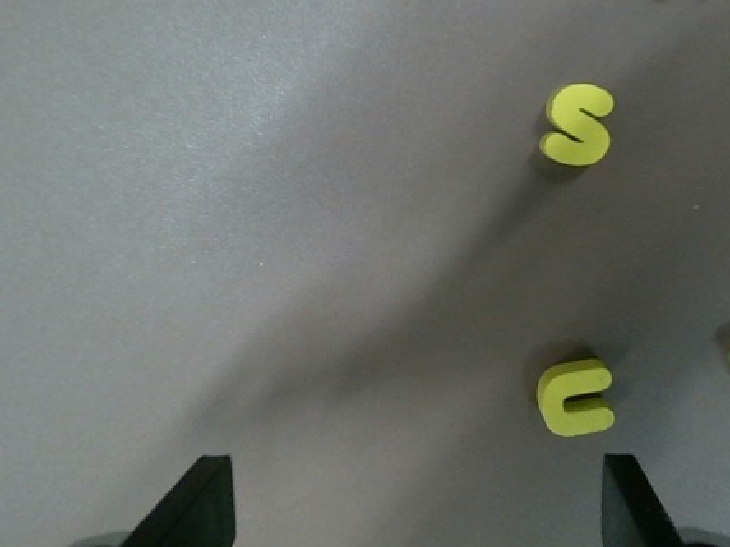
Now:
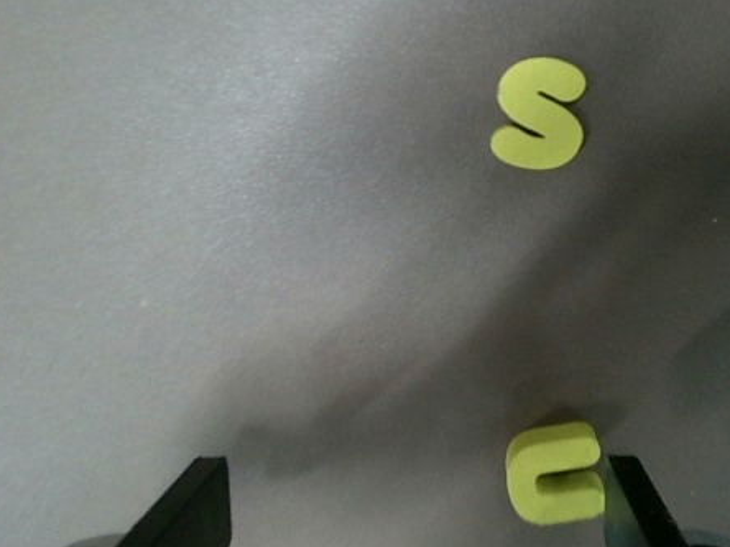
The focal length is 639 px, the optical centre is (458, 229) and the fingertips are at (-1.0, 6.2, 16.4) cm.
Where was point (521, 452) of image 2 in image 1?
[552, 381]
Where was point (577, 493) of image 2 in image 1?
[593, 411]
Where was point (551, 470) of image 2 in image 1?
[574, 394]
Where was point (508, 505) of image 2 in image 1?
[540, 421]
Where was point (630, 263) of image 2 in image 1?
[638, 237]
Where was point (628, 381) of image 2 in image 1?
[631, 327]
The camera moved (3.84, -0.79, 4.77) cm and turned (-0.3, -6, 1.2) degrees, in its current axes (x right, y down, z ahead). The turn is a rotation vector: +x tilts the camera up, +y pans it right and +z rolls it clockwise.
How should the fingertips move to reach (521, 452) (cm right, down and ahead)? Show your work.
Same point in image 1: (552, 381)
Lens distortion: small
With the camera's turn undone = (552, 381) rotated by (0.3, 6, -1.2) degrees = (625, 378)
Shift in x = 625 - 521 = 104 px
Pixels from centre = 625 - 458 = 167 px
Depth = (focal length * move right - pixels from centre * move ahead) / shift = (639 * 3.84 - 167 * 4.77) / 104 = (2453.76 - 796.59) / 104 = 1657.17 / 104 = 15.9 cm
Right of the camera = (x - centre x) * depth / focal length = (521 - 458) * 15.9 / 639 = 1.6 cm
Down from the camera = (y - centre y) * depth / focal length = (452 - 229) * 15.9 / 639 = 5.5 cm
Offset = (right, down, depth) - fingertips = (1.6, 5.5, 15.9) - (-1.0, 6.2, 16.4) = (2.6, -0.7, -0.5) cm
Between the fingers? maybe
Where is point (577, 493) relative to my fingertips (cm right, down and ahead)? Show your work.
Same point in image 1: (593, 411)
Lens distortion: small
With the camera's turn undone = (593, 411) rotated by (0.3, 6, -1.2) degrees = (668, 409)
Shift in x = 668 - 577 = 91 px
Pixels from centre = 668 - 458 = 210 px
Depth = (focal length * move right - pixels from centre * move ahead) / shift = (639 * 3.84 - 210 * 4.77) / 91 = (2453.76 - 1001.7) / 91 = 1452.06 / 91 = 16.0 cm
Right of the camera = (x - centre x) * depth / focal length = (577 - 458) * 16.0 / 639 = 3.0 cm
Down from the camera = (y - centre y) * depth / focal length = (493 - 229) * 16.0 / 639 = 6.6 cm
Offset = (right, down, depth) - fingertips = (3.0, 6.6, 16.0) - (-1.0, 6.2, 16.4) = (4.0, 0.4, -0.4) cm
Between the fingers? maybe
